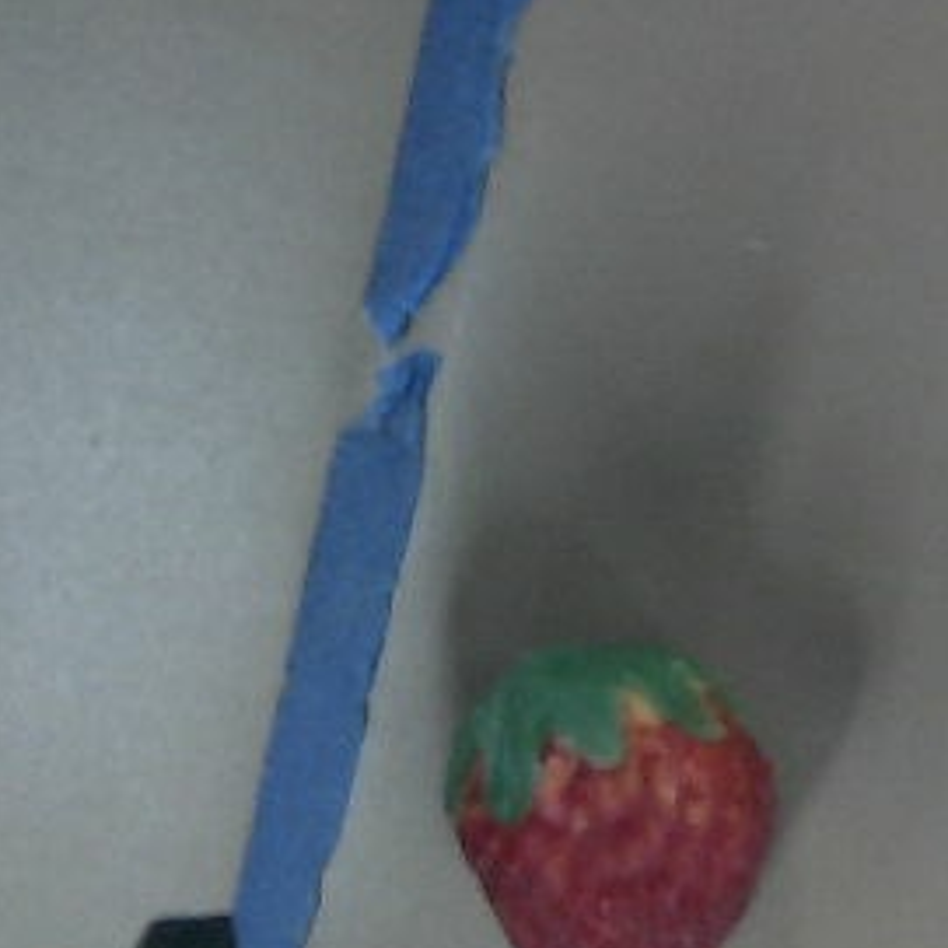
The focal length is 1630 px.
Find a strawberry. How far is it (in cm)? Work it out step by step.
Position in the image: (606, 778)
Edges: (489, 697), (727, 935)
Apparent size = sqrt((727 - 489)**2 + (935 - 697)**2) = 337 px
True size ~ 3.1 cm
Depth = focal length * true size / apparent size = 1630 * 3.1 / 337 = 15.0 cm
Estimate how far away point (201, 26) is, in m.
0.16
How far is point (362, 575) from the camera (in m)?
0.17
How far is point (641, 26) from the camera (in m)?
0.16
